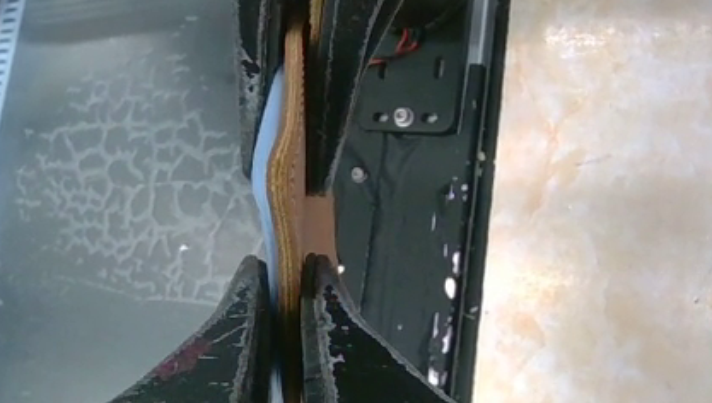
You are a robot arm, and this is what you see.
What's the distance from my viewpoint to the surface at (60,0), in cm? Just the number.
67.1
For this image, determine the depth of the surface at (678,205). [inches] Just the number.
16.7
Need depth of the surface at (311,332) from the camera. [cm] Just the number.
10.7
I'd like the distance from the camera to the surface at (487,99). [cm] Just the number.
48.2
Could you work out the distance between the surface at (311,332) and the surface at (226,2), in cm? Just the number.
51.8
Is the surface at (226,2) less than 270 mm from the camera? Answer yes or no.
no
